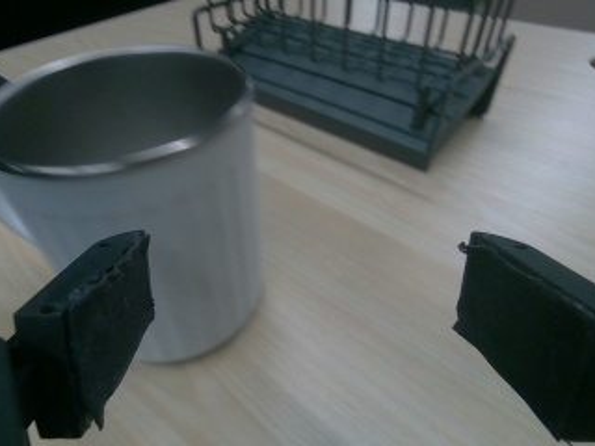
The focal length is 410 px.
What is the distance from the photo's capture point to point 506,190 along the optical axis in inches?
10.07

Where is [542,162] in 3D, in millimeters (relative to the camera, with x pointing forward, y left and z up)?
(278, -161, 40)

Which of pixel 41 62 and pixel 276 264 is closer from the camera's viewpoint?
pixel 276 264

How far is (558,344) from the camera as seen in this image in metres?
0.07

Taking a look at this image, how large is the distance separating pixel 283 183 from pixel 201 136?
151mm

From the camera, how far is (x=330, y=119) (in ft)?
0.98

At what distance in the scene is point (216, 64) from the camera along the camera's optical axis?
150mm

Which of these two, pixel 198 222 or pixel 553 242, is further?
pixel 553 242

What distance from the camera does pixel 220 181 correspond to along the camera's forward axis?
12.3 centimetres

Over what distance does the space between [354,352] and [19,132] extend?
6.01 inches

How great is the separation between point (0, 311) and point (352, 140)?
23.7 cm

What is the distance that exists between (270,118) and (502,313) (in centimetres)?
27.1

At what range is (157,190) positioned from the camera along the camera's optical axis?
0.362 ft

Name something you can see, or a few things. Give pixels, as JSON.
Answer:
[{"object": "dark wire basket", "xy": [374, 56]}]

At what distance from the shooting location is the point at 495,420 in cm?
15.5

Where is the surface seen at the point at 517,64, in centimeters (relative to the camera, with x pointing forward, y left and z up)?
(39.9, -20.9, 15.2)

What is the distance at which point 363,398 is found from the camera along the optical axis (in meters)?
0.16

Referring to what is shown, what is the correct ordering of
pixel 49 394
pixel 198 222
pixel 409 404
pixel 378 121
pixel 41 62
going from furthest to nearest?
pixel 41 62 > pixel 378 121 > pixel 409 404 > pixel 198 222 > pixel 49 394
